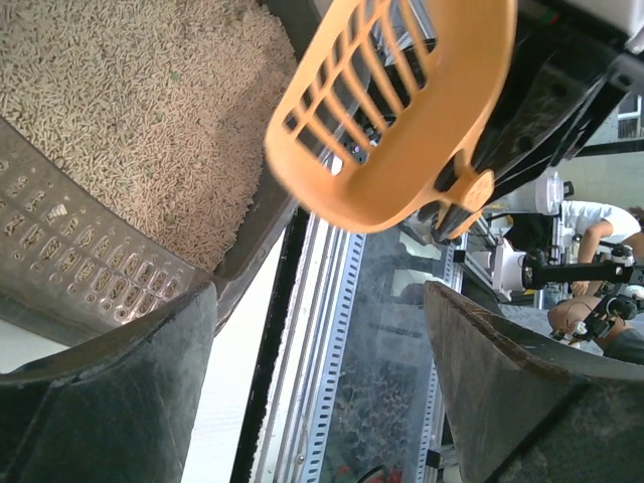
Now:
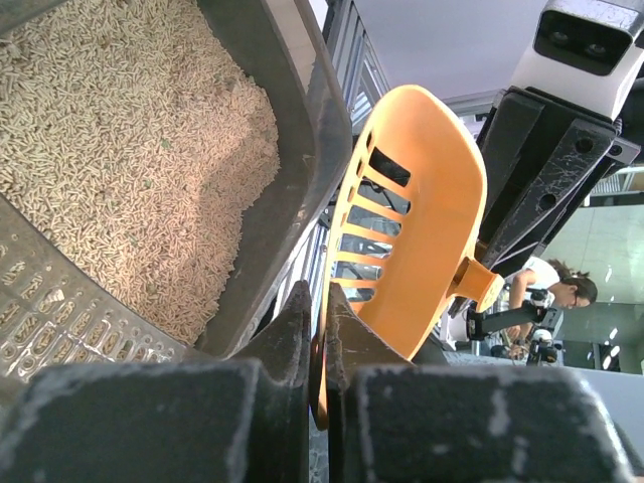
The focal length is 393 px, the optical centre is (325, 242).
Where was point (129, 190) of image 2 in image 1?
[140, 123]
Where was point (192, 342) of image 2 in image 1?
[211, 270]
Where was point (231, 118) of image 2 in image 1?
[244, 49]
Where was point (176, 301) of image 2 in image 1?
[194, 231]
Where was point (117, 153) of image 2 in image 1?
[125, 86]
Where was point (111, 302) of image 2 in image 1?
[116, 221]
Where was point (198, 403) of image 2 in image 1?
on the gripper
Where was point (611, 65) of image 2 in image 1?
moved
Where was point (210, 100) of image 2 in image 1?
[220, 30]
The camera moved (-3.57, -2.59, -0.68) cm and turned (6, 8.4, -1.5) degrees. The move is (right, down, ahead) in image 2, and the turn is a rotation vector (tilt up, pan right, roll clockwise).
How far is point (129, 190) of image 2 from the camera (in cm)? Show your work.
Same point in image 1: (140, 123)
Lens distortion: small
With the camera's turn undone = (140, 123) rotated by (-6, -8.4, 1.5) degrees = (73, 153)
Parallax in x = 73 - 129 = -56 px
Pixels from centre = 73 - 325 = -252 px
Depth = (focal length * move right - pixels from centre * move ahead) / parallax = (393 * (-3.57) - (-252) * (-0.68)) / (-56) = (-1403.01 - 171.36) / (-56) = -1574.37 / (-56) = 28.1 cm
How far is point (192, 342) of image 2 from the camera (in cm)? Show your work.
Same point in image 1: (211, 270)
Lens distortion: small
With the camera's turn undone = (211, 270) rotated by (-6, -8.4, 1.5) degrees = (142, 311)
Parallax in x = 142 - 192 = -50 px
Pixels from centre = 142 - 325 = -183 px
Depth = (focal length * move right - pixels from centre * move ahead) / parallax = (393 * (-3.57) - (-183) * (-0.68)) / (-50) = (-1403.01 - 124.44) / (-50) = -1527.45 / (-50) = 30.5 cm
